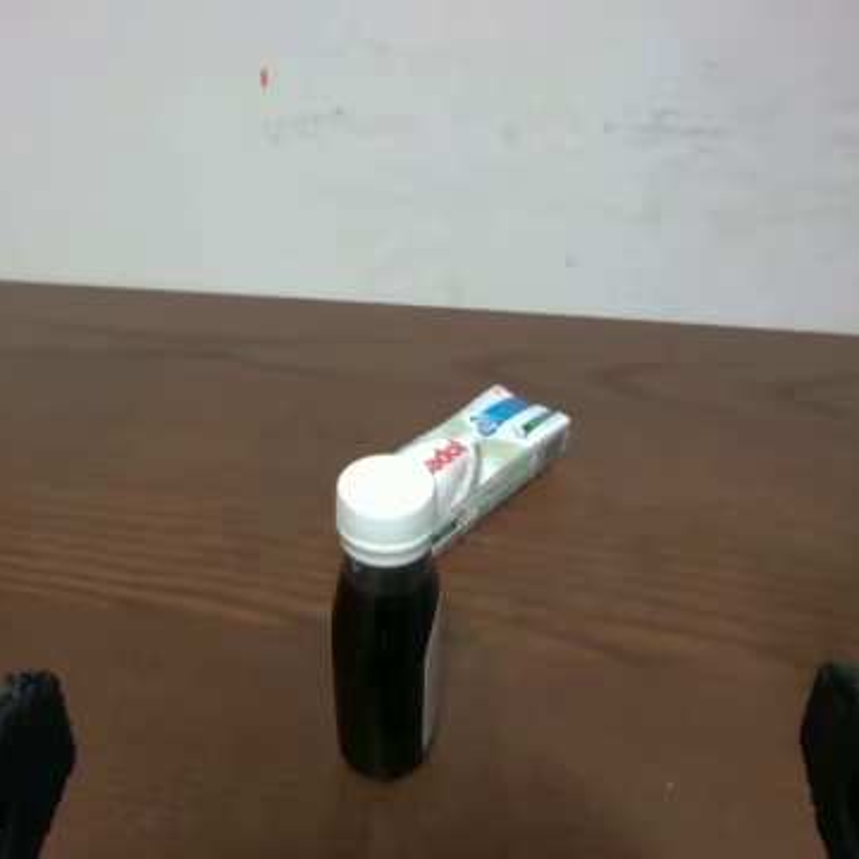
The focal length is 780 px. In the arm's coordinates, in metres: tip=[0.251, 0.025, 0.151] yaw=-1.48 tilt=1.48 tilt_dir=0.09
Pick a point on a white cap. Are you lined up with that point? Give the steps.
White cap: pixel (390, 509)
Spot straight below the gripper: below the picture
Offset right in the picture ≈ -0.006 m
Offset up in the picture ≈ 0.117 m
Picture right, in the arm's axes = (cos(yaw), sin(yaw)) = (cos(-1.48), sin(-1.48)) = (0.091, -0.996)
Picture up, in the arm's axes = (-sin(yaw), cos(yaw)) = (0.996, 0.091)
Move = offset right × picture right + offset up × picture up = -0.006 × (0.091, -0.996) + 0.117 × (0.996, 0.091) = (0.116, 0.017) m
New position = tip + move = (0.251, 0.025) + (0.116, 0.017) = (0.367, 0.042) m
Length of the move = √(0.116² + 0.017²) = 0.117 m
Lined up (within 0.02 m)? 0.117 ≥ 0.02, so no
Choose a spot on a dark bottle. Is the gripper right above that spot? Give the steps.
Dark bottle: pixel (390, 581)
Spot straight below the gripper: below the picture
Offset right in the picture ≈ -0.006 m
Offset up in the picture ≈ 0.112 m
Picture right, in the arm's axes = (cos(yaw), sin(yaw)) = (cos(-1.48), sin(-1.48)) = (0.091, -0.996)
Picture up, in the arm's axes = (-sin(yaw), cos(yaw)) = (0.996, 0.091)
Move = offset right × picture right + offset up × picture up = -0.006 × (0.091, -0.996) + 0.112 × (0.996, 0.091) = (0.111, 0.016) m
New position = tip + move = (0.251, 0.025) + (0.111, 0.016) = (0.362, 0.041) m
Length of the move = √(0.111² + 0.016²) = 0.112 m
Lined up (within 0.02 m)? 0.112 ≥ 0.02, so no
